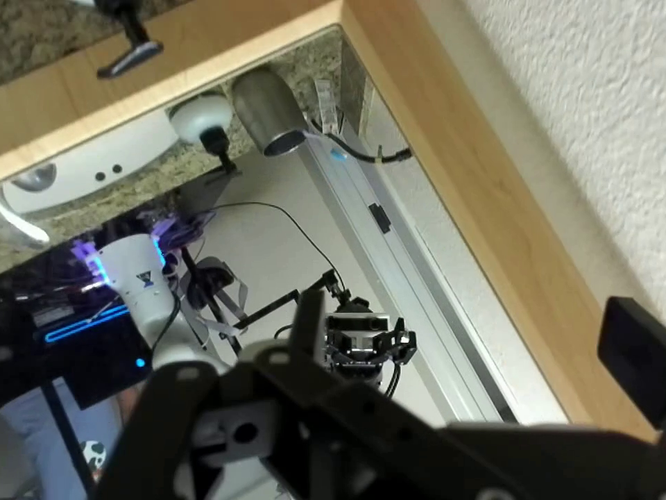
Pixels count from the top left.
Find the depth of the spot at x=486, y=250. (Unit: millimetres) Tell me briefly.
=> The z-distance from the camera to the spot at x=486, y=250 is 392 mm.
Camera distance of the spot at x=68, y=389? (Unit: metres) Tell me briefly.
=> The spot at x=68, y=389 is at a depth of 1.590 m.
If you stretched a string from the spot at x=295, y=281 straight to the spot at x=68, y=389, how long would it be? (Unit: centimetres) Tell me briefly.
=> The distance from the spot at x=295, y=281 to the spot at x=68, y=389 is 88.2 cm.
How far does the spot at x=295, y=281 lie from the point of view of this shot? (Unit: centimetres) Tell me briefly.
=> In camera coordinates, the spot at x=295, y=281 has a depth of 213.0 cm.
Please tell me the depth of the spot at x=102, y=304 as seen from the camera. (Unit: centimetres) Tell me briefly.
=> The distance from the camera to the spot at x=102, y=304 is 164.2 cm.
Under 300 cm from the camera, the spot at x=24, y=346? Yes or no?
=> Yes
